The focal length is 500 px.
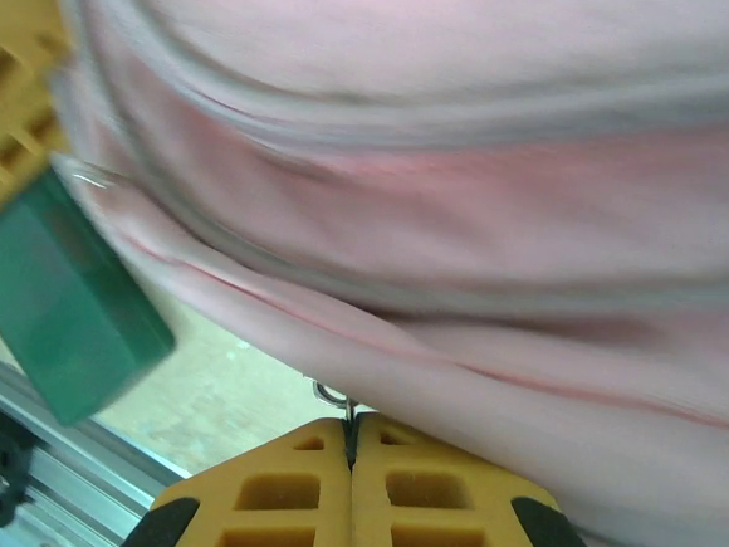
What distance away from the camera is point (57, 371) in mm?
234

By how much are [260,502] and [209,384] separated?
7.04 inches

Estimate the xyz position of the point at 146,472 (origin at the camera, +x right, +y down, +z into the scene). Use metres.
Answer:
(-0.119, 0.109, 0.269)

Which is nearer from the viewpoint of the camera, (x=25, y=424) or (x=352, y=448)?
(x=352, y=448)

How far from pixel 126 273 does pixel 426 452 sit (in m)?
0.205

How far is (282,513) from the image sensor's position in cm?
6.1

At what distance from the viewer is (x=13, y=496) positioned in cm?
29.6

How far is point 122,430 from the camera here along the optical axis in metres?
0.267

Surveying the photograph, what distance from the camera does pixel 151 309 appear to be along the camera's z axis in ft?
0.778

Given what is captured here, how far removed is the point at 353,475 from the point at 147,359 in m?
0.183

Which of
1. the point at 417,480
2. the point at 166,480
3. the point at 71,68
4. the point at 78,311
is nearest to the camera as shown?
the point at 417,480

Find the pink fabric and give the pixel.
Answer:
[456,214]

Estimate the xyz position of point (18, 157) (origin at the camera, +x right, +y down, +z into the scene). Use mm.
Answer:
(-93, -31, 128)

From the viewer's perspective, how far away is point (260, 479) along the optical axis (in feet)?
0.234

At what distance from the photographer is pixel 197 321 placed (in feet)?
0.766

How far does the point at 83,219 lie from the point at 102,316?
0.051m

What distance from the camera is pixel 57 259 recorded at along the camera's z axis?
0.222 meters
